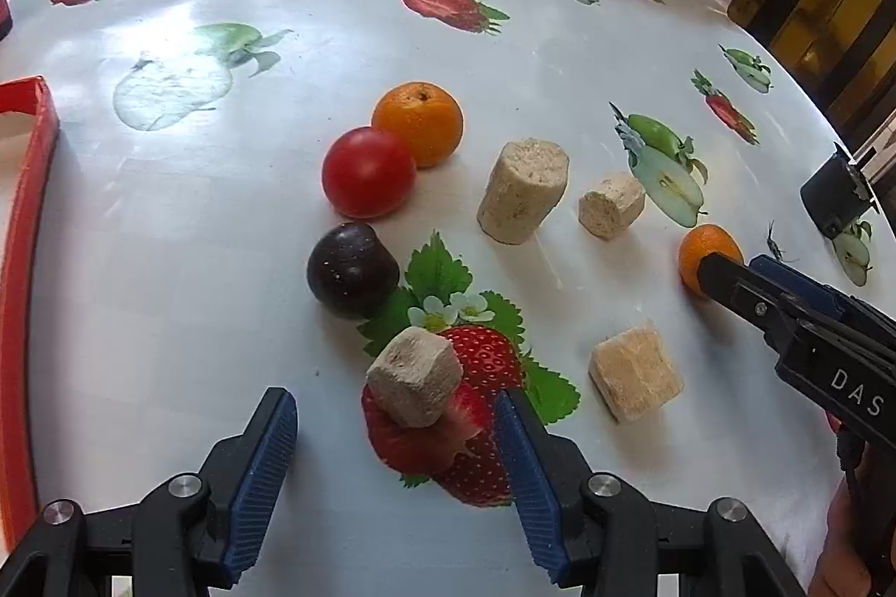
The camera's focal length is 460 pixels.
(1) If the red tomato at column 369, row 170 is pushed straight away from the tan block at column 636, row 376, which way does the red tomato at column 369, row 170 slide in the image, right or left?
Solution: left
(2) After turning the picture upside down, would the tan block at column 636, row 376 end up nearer the top edge than the red tomato at column 369, row 170?
Solution: yes
(3) If the image were flipped top-to-bottom, would the red tomato at column 369, row 170 lie to the right or left of the tan block at column 636, row 376?
Solution: left
(4) Calling sorted(objects, key=lambda o: o.y) on pixel coordinates with y pointing down, which is last, the red tomato at column 369, row 170 or the tan block at column 636, row 376?
Solution: the tan block
